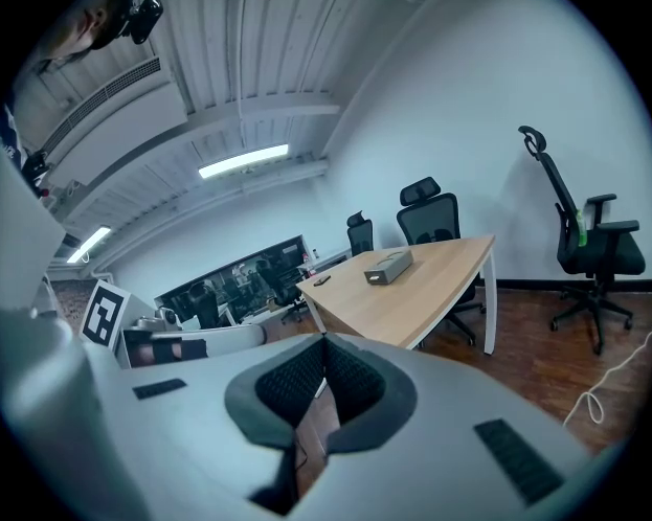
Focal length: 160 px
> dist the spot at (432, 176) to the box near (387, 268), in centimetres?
142.0 centimetres or so.
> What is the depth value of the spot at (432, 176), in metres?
Estimated at 1.328 metres.
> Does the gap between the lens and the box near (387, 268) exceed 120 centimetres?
no
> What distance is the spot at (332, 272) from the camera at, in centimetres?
Maybe 131.1 centimetres.
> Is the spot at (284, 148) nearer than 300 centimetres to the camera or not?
yes
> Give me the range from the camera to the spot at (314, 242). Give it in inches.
It's 136.0 inches away.
